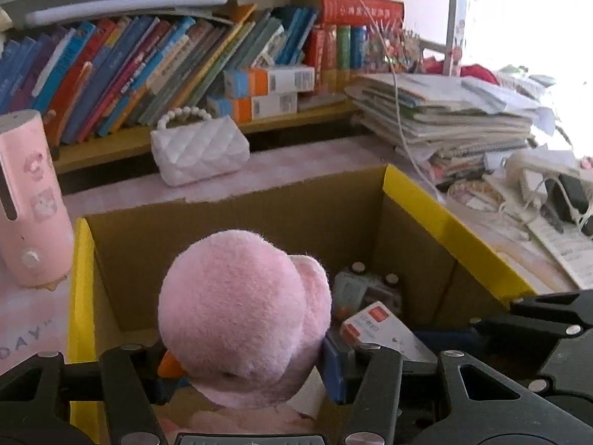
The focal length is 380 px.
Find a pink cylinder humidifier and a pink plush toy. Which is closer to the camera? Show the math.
Pink cylinder humidifier: pixel (5, 152), depth ≈ 26.5 cm
Pink plush toy: pixel (245, 310), depth ≈ 9.4 cm
Comparison: 9.4 < 26.5
Closer to the camera: pink plush toy
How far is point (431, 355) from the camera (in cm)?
18.7
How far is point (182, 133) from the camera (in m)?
0.503
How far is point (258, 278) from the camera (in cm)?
9.7
